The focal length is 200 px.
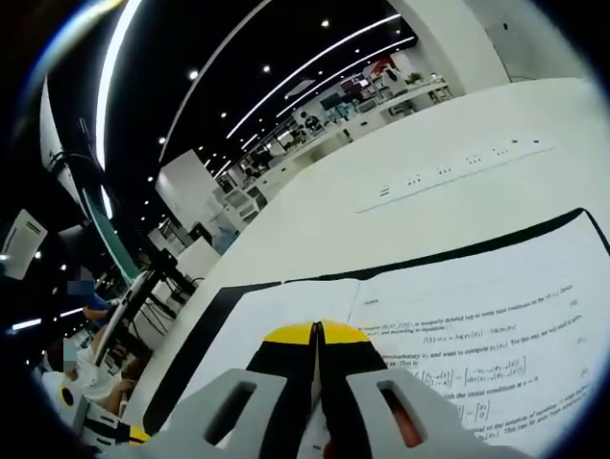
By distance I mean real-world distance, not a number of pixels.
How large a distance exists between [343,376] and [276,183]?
8.696ft

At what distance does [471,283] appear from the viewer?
0.08m

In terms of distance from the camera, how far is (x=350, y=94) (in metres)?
3.93

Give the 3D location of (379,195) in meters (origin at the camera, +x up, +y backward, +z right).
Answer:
(0.046, -0.262, 0.102)

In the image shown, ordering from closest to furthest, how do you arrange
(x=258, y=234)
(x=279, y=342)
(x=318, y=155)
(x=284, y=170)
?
(x=279, y=342) < (x=258, y=234) < (x=284, y=170) < (x=318, y=155)

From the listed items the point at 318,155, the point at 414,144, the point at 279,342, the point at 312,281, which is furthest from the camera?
the point at 318,155

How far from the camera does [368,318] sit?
118 millimetres

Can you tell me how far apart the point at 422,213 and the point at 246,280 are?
0.27m

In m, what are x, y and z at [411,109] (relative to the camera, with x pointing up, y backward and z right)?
(2.563, -3.318, 2.212)

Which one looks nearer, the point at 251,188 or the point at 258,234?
the point at 258,234

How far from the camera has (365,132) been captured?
1849 millimetres

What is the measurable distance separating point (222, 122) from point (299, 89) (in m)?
2.43

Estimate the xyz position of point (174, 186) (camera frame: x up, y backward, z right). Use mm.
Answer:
(959, -3729, -2865)

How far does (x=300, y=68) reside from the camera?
3.83 meters

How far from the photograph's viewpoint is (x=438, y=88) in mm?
1340

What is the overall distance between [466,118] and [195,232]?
4.64m

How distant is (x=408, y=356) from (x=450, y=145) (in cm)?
31.5

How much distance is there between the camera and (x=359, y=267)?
0.17 meters

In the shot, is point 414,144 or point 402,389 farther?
point 414,144

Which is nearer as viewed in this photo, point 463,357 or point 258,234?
point 463,357

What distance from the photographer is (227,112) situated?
4.01 metres

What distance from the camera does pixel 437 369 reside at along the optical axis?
6.2cm

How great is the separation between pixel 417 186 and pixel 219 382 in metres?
0.26
